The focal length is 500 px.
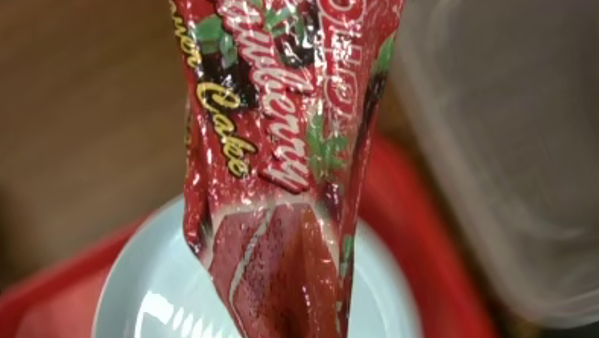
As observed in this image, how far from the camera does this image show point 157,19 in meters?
0.332

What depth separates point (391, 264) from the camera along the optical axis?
0.253 m

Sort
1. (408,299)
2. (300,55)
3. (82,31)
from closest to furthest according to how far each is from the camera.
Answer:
1. (300,55)
2. (408,299)
3. (82,31)

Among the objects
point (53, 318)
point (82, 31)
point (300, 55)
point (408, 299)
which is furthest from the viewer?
point (82, 31)

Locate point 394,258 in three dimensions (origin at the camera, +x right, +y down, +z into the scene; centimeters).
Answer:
(5.1, 4.7, 25.8)

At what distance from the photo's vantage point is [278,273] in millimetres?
96

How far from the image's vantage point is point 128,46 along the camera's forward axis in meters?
0.336

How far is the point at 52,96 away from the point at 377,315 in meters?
0.263

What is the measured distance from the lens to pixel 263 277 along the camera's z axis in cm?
9.8

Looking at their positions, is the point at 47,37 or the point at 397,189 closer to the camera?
the point at 397,189

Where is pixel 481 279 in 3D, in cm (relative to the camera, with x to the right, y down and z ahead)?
(9.3, 5.6, 24.4)

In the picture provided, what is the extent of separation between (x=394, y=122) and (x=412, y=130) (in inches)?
0.44

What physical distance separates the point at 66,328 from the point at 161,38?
19.4cm

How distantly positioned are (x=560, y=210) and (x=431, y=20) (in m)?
0.121

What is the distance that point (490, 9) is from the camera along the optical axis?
0.851ft

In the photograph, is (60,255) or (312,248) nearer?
(312,248)

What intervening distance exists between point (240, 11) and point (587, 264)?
221 mm

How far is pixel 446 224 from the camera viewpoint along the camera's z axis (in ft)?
0.831

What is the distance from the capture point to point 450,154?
256 mm

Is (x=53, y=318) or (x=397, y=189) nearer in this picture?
(x=397, y=189)

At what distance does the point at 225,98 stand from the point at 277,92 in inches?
0.40

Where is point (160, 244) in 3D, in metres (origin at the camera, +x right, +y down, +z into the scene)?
(-0.079, 0.044, 0.289)

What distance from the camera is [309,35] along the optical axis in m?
0.082
